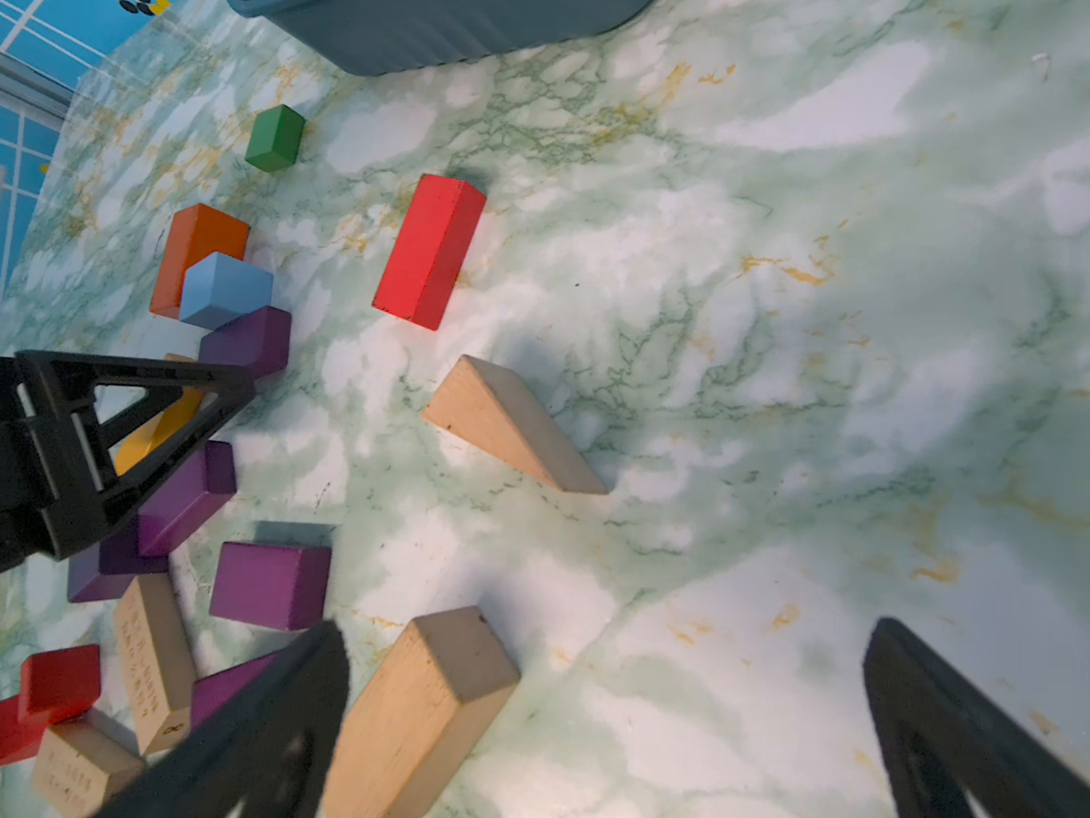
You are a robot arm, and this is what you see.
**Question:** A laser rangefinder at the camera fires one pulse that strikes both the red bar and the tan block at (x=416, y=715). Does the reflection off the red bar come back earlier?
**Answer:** no

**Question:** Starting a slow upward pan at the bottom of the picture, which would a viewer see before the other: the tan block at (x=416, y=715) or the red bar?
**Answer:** the tan block

